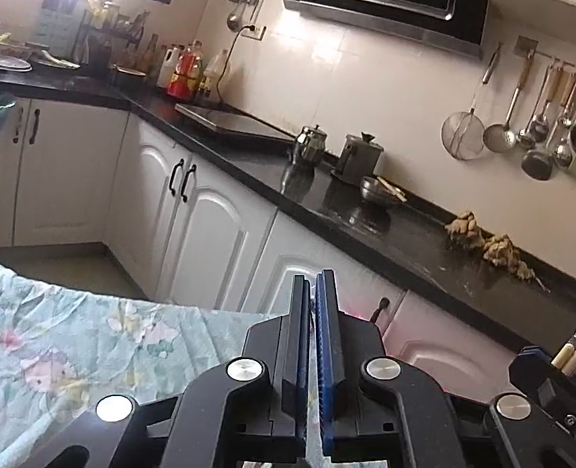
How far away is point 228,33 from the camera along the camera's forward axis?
1876 mm

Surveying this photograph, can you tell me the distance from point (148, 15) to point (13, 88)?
94.4 cm

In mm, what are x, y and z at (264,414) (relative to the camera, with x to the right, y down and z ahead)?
(-5, 35, 76)

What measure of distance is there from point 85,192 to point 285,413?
1643 millimetres

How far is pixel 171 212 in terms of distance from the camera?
1339mm

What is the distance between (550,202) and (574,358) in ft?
3.845

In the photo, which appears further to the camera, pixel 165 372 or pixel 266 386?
pixel 165 372

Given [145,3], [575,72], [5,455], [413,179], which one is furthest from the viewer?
[145,3]

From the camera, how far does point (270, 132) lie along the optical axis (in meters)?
1.551

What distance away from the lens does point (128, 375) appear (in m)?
0.531

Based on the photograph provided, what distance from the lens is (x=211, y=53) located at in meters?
1.918

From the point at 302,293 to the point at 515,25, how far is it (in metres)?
1.402

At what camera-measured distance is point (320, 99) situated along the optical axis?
1.589 meters

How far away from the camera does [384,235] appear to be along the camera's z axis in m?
0.981

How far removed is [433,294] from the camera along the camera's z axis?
31.10 inches

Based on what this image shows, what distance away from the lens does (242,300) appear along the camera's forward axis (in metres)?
1.160

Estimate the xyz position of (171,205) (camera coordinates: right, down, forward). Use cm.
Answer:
(-38.5, -9.0, 133.6)

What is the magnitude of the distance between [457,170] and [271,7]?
3.801 feet

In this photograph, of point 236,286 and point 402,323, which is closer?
point 402,323

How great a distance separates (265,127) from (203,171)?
470mm

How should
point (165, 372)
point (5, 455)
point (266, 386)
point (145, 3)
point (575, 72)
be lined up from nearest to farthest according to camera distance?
point (266, 386)
point (5, 455)
point (165, 372)
point (575, 72)
point (145, 3)

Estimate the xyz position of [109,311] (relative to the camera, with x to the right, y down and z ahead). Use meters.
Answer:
(-0.294, 0.133, 0.635)

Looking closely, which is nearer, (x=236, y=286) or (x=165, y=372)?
(x=165, y=372)
